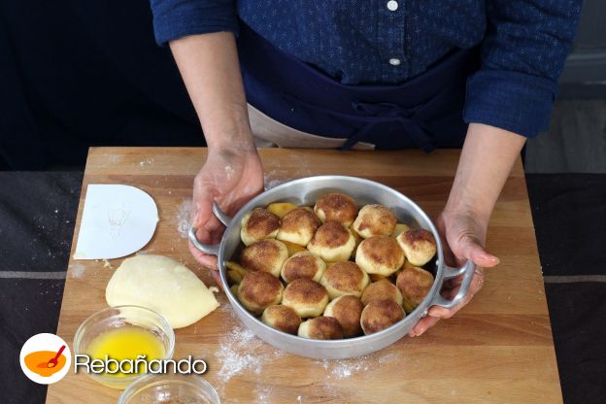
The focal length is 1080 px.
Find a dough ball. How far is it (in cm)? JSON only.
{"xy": [161, 289], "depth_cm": 134.5}
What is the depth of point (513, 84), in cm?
139.9
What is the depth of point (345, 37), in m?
1.383
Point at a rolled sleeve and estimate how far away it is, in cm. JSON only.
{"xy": [510, 101], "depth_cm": 139.6}
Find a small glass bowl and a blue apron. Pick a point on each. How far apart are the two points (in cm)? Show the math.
Small glass bowl: at (119, 321), depth ~ 132.0 cm
Blue apron: at (362, 103), depth ~ 149.3 cm
Difference across the image ~ 41.6 cm
Depth difference = 149.3 - 132.0 = 17.3 cm
Total distance = sqrt(difference across the image**2 + depth difference**2) = sqrt(41.6**2 + 17.3**2) = 45.1 cm
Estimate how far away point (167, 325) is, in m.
1.298
